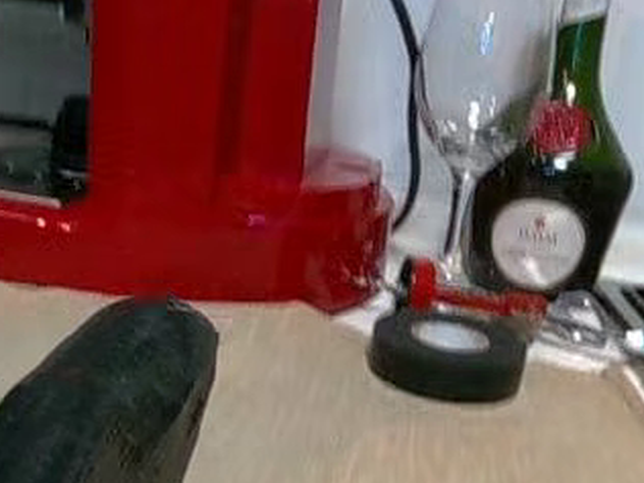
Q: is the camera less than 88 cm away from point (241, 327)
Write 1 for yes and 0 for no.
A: 1
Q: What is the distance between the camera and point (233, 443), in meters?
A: I'd estimate 0.270 m.
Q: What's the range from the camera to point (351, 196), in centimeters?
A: I'd estimate 42.1 cm.
